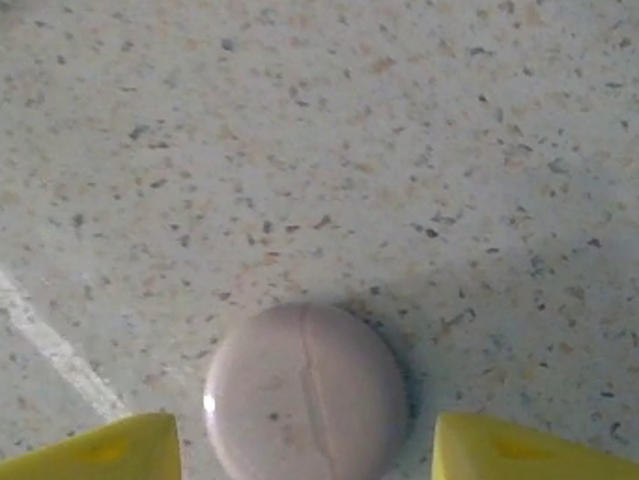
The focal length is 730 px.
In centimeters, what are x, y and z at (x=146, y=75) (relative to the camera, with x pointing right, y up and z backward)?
(-4.9, 4.7, -20.4)

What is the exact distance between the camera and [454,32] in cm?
17.9

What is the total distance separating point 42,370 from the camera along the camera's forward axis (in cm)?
21.8

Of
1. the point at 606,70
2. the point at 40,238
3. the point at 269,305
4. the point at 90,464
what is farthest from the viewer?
the point at 40,238

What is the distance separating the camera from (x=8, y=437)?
0.22 metres

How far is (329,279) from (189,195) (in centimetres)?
4.6

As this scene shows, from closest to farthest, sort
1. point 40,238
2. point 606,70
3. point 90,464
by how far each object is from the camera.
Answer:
point 90,464 < point 606,70 < point 40,238

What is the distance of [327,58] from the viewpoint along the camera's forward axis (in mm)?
188

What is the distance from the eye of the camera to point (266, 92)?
19.4cm

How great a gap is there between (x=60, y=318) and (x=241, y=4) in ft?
0.35

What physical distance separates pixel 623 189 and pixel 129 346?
0.14 meters

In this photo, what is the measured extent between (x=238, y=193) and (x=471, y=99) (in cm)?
6.6

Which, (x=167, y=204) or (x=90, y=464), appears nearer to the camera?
(x=90, y=464)

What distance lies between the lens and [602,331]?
0.566 feet

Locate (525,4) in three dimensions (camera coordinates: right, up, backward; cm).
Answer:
(5.0, 5.7, -17.4)

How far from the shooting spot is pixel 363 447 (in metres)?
0.17

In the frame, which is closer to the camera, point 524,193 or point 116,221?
point 524,193

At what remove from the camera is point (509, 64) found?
0.17 m

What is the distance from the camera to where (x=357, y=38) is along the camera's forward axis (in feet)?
0.61

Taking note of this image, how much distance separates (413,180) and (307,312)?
4.2 centimetres

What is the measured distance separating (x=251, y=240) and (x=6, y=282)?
82 millimetres

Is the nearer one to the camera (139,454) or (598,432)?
(139,454)

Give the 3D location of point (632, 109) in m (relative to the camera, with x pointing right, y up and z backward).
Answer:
(0.072, 0.030, -0.168)
